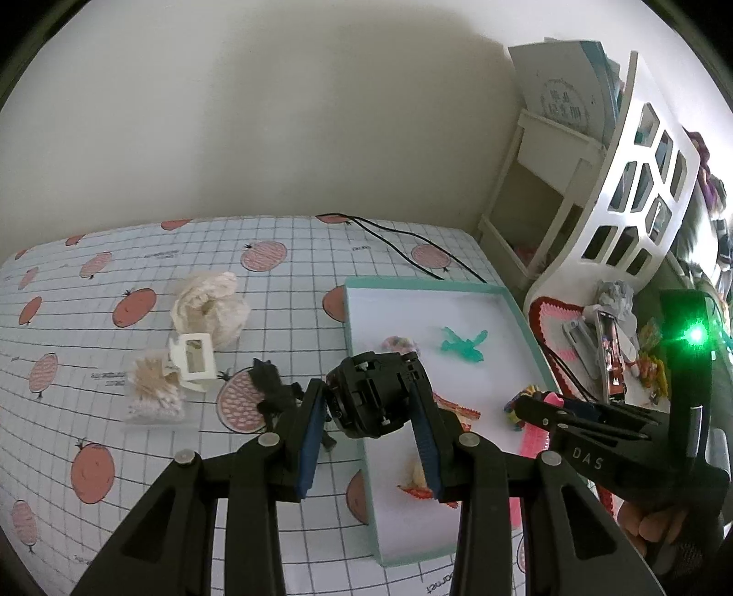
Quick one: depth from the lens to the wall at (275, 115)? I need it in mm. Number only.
383
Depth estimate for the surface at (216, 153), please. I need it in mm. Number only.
409
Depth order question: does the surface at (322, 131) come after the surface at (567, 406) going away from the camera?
Yes
